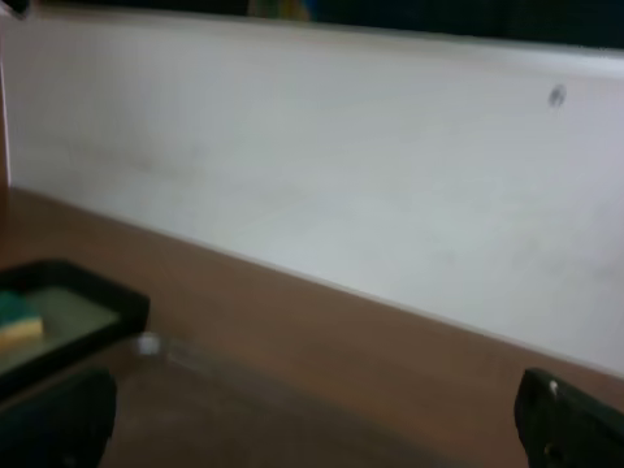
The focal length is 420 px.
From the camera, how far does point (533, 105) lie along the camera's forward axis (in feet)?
1.751

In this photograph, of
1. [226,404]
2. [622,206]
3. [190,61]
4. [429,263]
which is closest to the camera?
[226,404]

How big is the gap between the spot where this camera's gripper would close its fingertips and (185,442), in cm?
31.0

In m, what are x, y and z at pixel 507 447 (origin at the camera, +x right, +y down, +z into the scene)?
(0.188, 0.206, 0.402)

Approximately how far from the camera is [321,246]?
69.6cm

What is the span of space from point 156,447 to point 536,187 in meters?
0.527

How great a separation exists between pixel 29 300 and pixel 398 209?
50.4 cm

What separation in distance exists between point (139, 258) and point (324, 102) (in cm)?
39.4

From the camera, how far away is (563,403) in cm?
7.7

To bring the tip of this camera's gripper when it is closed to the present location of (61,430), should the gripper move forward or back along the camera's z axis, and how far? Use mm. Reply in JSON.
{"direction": "back", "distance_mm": 19}

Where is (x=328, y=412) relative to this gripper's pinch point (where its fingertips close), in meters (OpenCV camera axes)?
(0.016, 0.140, 0.315)

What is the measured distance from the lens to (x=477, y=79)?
0.553 meters

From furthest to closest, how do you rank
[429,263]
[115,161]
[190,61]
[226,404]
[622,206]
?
[115,161] > [190,61] > [429,263] > [622,206] > [226,404]

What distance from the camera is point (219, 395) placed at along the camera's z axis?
41.2 centimetres

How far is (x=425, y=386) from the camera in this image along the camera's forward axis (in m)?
0.479

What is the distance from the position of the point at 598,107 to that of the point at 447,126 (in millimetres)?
177

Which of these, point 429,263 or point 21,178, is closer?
point 429,263

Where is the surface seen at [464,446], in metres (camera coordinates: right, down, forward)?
(0.144, 0.201, 0.396)

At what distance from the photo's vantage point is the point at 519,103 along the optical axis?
53.9 cm

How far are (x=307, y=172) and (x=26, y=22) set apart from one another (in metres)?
0.689

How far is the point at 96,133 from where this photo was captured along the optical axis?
0.841 metres

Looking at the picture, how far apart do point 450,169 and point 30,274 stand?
570 mm

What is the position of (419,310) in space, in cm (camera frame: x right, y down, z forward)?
(16.6, 11.8, 65.3)

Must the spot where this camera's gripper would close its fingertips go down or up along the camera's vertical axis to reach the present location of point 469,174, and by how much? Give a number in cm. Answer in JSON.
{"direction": "up", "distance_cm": 11.6}

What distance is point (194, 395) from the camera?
407mm

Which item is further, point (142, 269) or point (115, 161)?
point (115, 161)

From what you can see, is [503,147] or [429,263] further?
[429,263]
